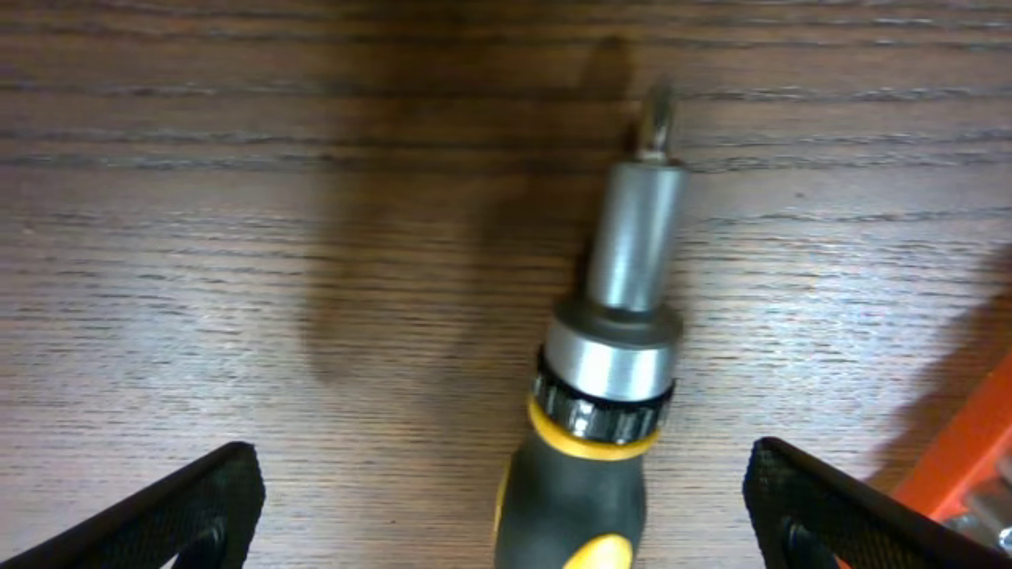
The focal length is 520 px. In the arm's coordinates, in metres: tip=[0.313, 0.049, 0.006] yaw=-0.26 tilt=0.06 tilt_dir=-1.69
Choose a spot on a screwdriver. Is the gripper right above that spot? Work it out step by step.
Screwdriver: pixel (571, 506)
Where the gripper would land: (502, 395)
Gap right in the image ≈ 0.012 m
Gap up in the image ≈ -0.004 m
Image right, in the arm's axes = (cos(yaw), sin(yaw)) = (cos(-0.26), sin(-0.26)) = (0.966, -0.257)
Image up, in the arm's axes = (-sin(yaw), cos(yaw)) = (0.257, 0.966)
Move = gap right * image right + gap up * image up = 0.012 * (0.966, -0.257) + (-0.004) * (0.257, 0.966) = (0.011, -0.007) m
Goal = tip + move = (0.313, 0.049) + (0.011, -0.007) = (0.324, 0.042) m
Distance to move = sqrt(0.011^2 + (-0.007)^2) = 0.013 m
Lined up (within 0.02 m)? 0.013 < 0.02, so yes
